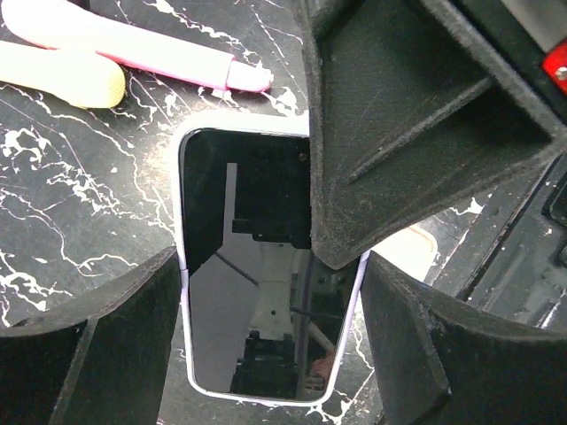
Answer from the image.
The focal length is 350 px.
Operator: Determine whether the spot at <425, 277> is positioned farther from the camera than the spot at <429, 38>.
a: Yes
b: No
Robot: a
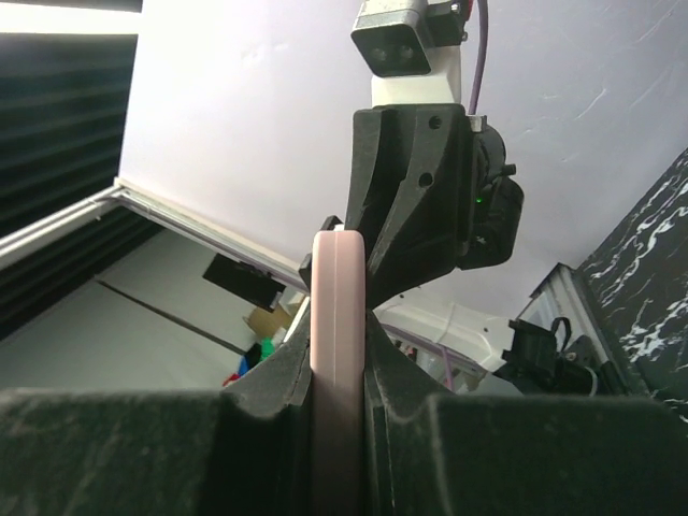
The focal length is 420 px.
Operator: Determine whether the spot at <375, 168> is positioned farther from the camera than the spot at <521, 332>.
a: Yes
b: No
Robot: b
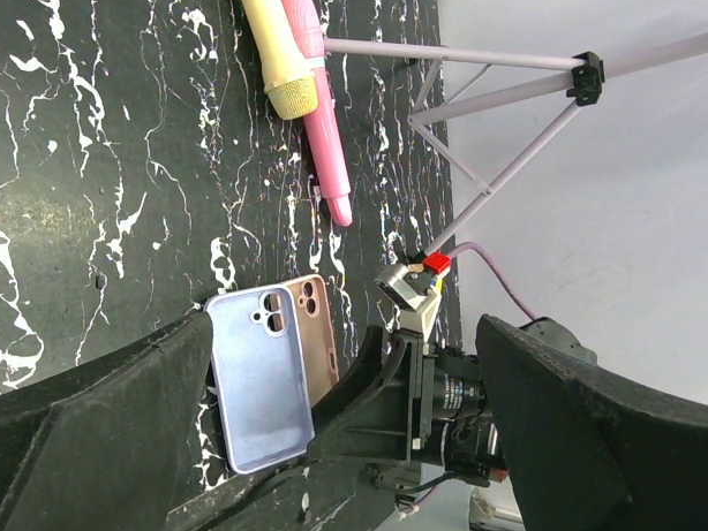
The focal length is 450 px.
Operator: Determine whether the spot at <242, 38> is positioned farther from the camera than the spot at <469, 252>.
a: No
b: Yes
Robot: a
